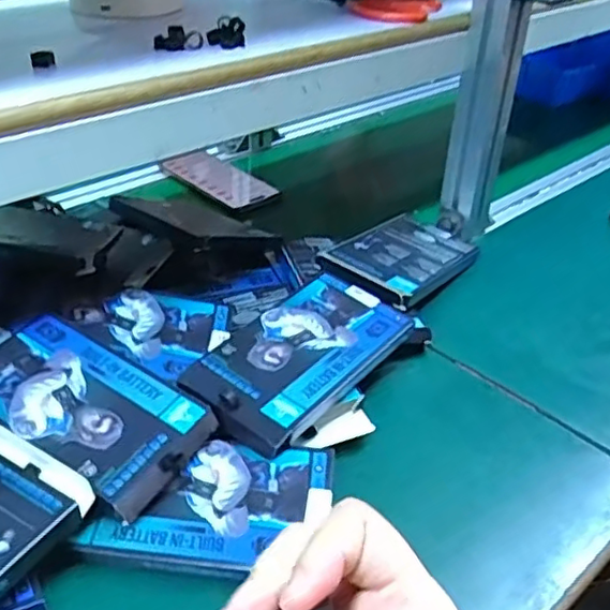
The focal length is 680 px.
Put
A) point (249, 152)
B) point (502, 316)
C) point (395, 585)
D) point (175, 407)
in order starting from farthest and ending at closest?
point (249, 152)
point (502, 316)
point (175, 407)
point (395, 585)

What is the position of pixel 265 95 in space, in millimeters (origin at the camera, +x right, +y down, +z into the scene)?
(-31, -158, 524)

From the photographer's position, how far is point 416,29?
615mm

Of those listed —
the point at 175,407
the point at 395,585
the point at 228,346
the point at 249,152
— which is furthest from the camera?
the point at 249,152

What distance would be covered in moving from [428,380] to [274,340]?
14.0cm

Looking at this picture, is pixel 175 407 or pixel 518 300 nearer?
pixel 175 407

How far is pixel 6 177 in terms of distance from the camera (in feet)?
1.313

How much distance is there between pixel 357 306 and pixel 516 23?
30.8 cm

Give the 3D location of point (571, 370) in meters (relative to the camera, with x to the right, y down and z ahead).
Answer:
(0.231, 0.057, 0.596)

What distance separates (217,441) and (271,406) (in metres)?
0.045

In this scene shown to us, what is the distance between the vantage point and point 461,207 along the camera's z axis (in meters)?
0.751

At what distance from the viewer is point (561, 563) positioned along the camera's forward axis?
0.430 meters

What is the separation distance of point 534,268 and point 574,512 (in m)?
0.323

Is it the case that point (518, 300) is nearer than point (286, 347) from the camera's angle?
No

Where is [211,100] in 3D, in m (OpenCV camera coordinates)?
(-0.067, -0.146, 0.492)

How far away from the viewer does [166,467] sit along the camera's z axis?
0.427m

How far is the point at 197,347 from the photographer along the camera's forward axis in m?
0.527

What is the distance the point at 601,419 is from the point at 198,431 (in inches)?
12.52

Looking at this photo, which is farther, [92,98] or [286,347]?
[286,347]

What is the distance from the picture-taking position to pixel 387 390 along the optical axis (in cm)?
55.6

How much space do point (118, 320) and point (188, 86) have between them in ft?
0.606

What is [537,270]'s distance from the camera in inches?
28.57

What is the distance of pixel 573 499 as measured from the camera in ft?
1.559
